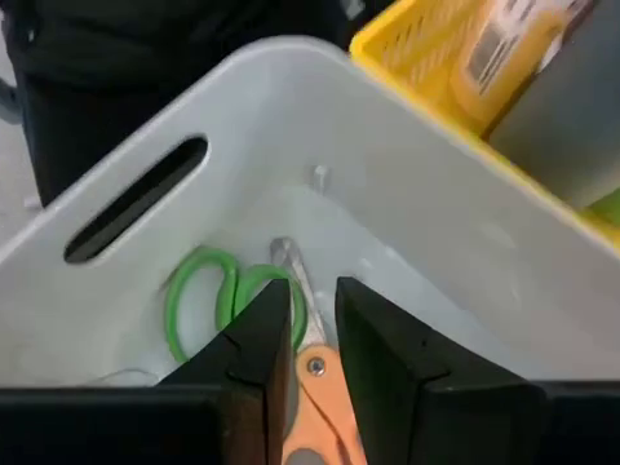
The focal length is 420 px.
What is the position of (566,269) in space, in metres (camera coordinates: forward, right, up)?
(0.128, 0.076, -0.011)

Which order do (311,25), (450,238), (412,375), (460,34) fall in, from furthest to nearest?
(311,25) → (460,34) → (450,238) → (412,375)

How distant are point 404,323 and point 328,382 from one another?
95 mm

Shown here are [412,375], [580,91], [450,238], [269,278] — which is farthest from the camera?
[269,278]

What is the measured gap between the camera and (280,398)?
0.08 metres

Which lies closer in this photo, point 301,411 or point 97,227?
point 97,227

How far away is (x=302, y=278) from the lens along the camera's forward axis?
17.7 centimetres

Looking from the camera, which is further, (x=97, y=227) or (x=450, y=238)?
(x=450, y=238)

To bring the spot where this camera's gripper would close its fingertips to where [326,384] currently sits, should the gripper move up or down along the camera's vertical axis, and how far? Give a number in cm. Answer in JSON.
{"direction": "down", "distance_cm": 4.1}

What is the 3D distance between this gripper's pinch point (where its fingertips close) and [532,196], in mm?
64

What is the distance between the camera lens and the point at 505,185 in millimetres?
120

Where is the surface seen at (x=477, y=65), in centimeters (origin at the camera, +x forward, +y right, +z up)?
(18.6, 7.3, 7.3)

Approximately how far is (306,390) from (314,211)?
0.248ft

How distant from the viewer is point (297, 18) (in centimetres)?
23.8

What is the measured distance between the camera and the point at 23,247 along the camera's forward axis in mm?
105

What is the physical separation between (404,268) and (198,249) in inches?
3.51

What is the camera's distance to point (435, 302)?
0.18m

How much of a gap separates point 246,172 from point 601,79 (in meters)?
0.12

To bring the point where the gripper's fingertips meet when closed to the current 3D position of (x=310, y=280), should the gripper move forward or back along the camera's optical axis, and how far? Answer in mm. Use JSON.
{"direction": "forward", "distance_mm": 69}

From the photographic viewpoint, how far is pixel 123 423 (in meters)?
0.03

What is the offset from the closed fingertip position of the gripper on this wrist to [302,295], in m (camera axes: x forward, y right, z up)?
(0.064, -0.007, -0.008)

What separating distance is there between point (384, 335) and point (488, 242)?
0.08 metres

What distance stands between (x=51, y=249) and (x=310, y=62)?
0.308 ft

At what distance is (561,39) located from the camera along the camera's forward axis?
0.13 meters

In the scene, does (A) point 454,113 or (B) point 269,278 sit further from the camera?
(A) point 454,113

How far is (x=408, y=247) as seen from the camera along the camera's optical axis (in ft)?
0.58

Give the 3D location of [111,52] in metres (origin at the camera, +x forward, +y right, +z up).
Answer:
(0.242, -0.119, 0.108)
